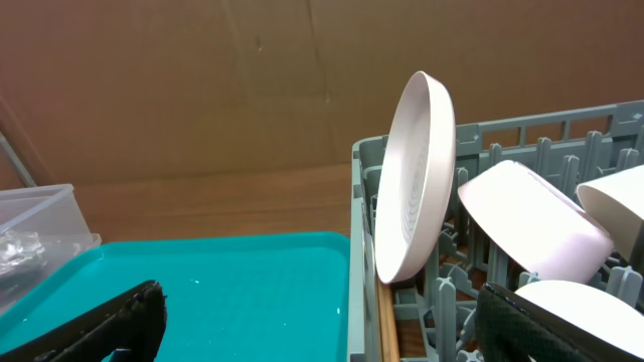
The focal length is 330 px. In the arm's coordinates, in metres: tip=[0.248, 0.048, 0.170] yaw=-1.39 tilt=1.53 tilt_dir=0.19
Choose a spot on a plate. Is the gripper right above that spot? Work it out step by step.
Plate: at (417, 134)
Spot straight below the gripper: below the picture
Error right in the picture ≈ 0.091 m
Error up in the picture ≈ 0.255 m
Picture right, in the arm's axes = (cos(yaw), sin(yaw)) = (cos(-1.39), sin(-1.39)) = (0.180, -0.984)
Picture up, in the arm's axes = (-sin(yaw), cos(yaw)) = (0.984, 0.180)
Move = error right × picture right + error up × picture up = 0.091 × (0.180, -0.984) + 0.255 × (0.984, 0.180) = (0.267, -0.044) m
Goal = tip + move = (0.248, 0.048) + (0.267, -0.044) = (0.515, 0.004) m
Length of the move = √(0.267² + (-0.044)²) = 0.271 m
Lined up (within 0.02 m)? 0.271 ≥ 0.02, so no
